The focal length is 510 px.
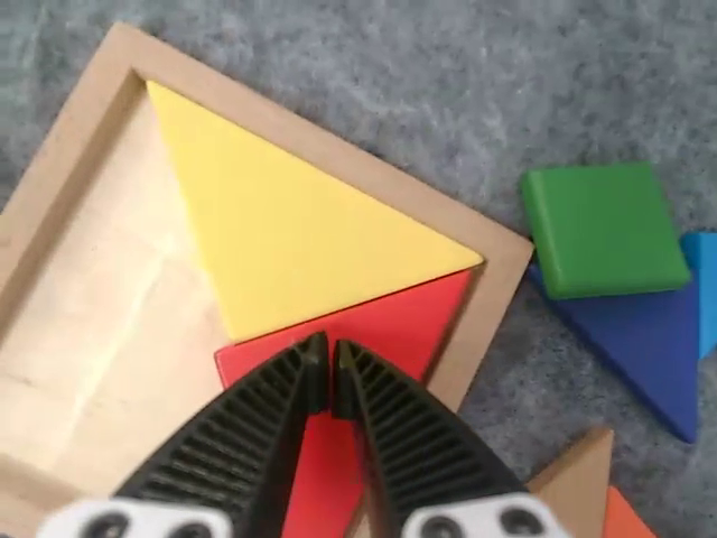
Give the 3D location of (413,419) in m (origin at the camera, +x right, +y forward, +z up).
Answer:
(0.011, 0.095, -0.029)

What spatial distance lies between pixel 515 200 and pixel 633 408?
68 millimetres

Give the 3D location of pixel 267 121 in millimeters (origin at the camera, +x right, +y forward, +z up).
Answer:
(-22, 132, 37)

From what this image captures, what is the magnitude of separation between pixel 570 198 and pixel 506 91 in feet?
0.120

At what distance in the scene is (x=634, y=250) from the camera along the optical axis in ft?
0.428

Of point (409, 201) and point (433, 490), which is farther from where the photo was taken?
point (409, 201)

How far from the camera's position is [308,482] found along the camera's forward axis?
129 mm

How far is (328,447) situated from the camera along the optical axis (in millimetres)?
130

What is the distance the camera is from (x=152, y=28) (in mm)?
139

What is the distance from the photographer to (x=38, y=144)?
13.6cm

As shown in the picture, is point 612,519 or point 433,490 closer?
point 433,490

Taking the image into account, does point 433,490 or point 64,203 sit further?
point 64,203

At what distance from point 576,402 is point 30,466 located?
146 mm

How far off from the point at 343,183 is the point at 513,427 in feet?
0.270

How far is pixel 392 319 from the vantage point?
131 millimetres

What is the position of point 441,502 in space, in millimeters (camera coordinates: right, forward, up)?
(13, 78, -37)

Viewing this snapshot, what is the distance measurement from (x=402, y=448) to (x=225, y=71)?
0.108m

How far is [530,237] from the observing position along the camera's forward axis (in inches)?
5.67

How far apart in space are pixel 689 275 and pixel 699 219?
2.9 cm

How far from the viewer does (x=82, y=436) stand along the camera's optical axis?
131 mm

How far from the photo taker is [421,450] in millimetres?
88
